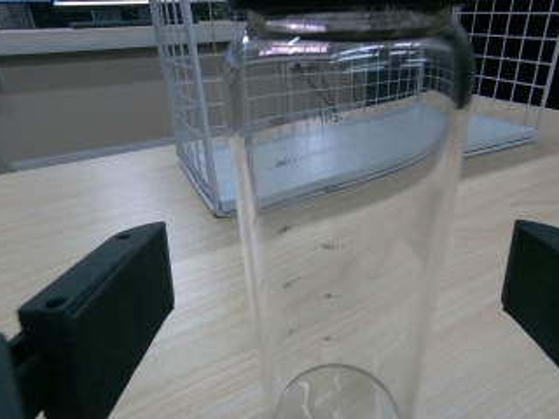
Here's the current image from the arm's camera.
What depth would a depth sensor at the camera report for the bottle located at <346, 227> in inches? Just the number.
3.4
I'm trying to figure out if the point at <495, 203> or the point at <250, 140> is closer to the camera. Which?
point at <250, 140>
Along the viewing direction, how far away is the point at <154, 98> in inches? Just the number.
60.1
What's the distance to the point at <154, 103> from the camera position in inches? Just the number.
60.4
Nearer to camera: the point at <320, 364>, or the point at <556, 191>?
point at <320, 364>
Given 3.9 inches, is the point at <236, 376> nearer the camera than that? (Y/N)
N
